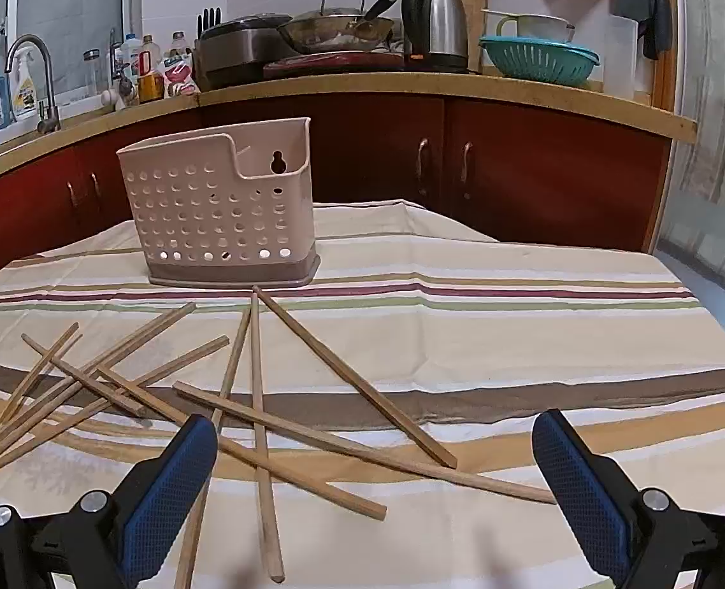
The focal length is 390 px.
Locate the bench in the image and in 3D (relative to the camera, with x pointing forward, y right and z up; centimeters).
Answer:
[561, 327], at (28.9, 16.2, -2.6)

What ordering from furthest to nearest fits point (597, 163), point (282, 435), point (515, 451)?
1. point (597, 163)
2. point (282, 435)
3. point (515, 451)

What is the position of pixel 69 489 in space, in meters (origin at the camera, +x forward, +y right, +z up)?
(0.167, -0.181, -0.116)

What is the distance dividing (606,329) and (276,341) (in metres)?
0.271

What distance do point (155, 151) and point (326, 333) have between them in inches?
8.57

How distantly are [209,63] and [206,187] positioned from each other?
97.8cm

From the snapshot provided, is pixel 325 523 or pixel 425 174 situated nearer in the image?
pixel 325 523

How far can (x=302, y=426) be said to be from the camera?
218 millimetres

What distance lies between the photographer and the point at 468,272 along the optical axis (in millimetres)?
367

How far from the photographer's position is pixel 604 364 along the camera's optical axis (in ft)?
0.815

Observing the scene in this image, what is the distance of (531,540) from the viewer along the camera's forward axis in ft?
0.485

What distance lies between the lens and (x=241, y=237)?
334 millimetres

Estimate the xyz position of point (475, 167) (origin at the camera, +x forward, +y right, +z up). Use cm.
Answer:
(62.2, 19.1, 21.8)

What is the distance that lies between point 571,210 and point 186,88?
1.180 m

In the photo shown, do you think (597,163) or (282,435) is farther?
(597,163)

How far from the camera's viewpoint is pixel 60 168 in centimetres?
65.2

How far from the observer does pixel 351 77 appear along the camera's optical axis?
65.4cm

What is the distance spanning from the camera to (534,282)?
0.350 meters
